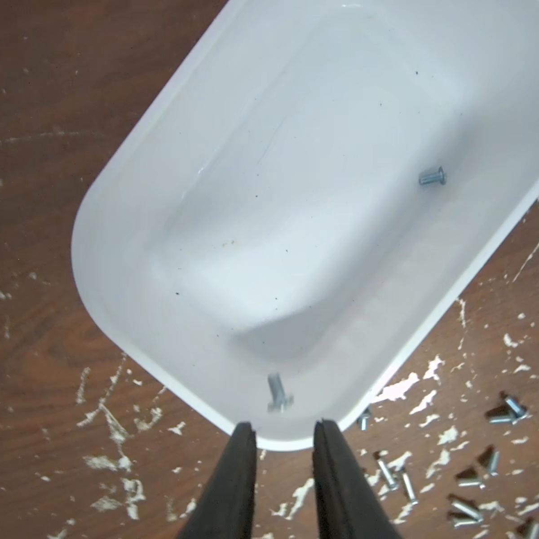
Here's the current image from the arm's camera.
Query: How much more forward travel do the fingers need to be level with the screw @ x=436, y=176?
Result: 14.1 centimetres.
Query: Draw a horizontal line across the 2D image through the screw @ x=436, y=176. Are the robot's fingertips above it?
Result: No.
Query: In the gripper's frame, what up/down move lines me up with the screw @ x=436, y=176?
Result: Up by 4.7 centimetres.
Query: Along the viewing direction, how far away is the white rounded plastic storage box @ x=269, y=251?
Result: 20.2 centimetres.
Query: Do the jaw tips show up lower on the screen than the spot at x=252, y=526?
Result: No.
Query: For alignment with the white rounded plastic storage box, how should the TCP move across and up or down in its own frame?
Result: Left by 0.7 centimetres, up by 0.5 centimetres.
